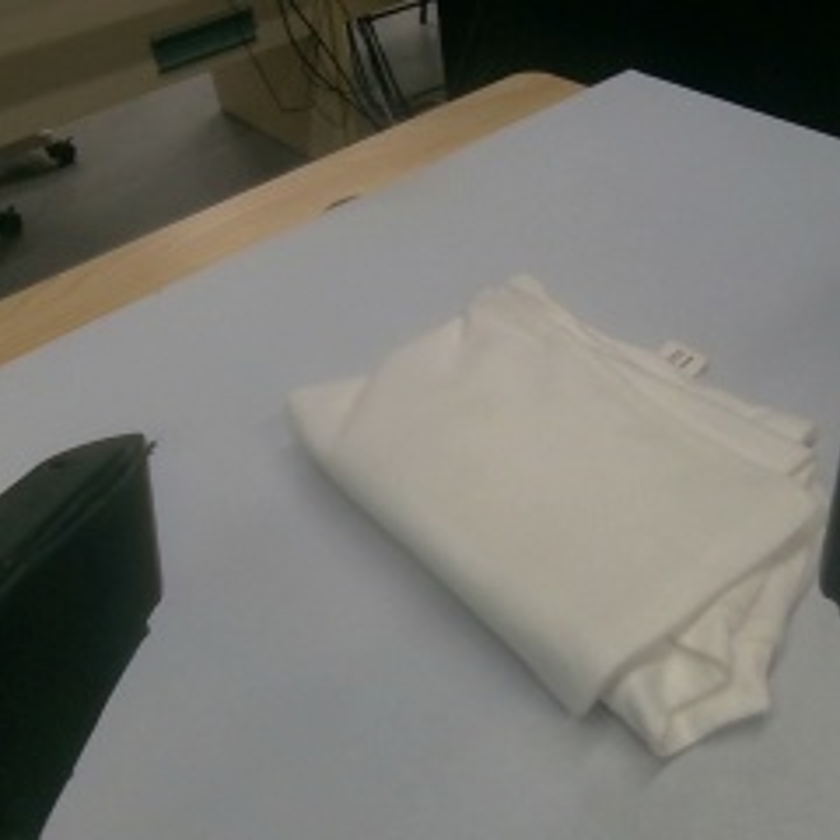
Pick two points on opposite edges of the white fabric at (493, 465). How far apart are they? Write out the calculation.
Actual size ≈ 18.8 cm
Edges: (334, 383), (785, 617)
Apparent size = √((785 - 334)² + (617 - 383)²) = 508 px
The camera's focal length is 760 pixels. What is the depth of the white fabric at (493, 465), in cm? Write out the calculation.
Distance from the camera = focal length × actual size / apparent size = 760 × 18.8 / 508 = 28.1 cm
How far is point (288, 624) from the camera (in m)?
0.268
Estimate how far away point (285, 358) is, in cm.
37.0
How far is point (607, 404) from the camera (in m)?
0.297
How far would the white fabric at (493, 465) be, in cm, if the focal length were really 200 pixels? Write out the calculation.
Distance from the camera = focal length × actual size / apparent size = 200 × 18.8 / 508 = 7.4 cm
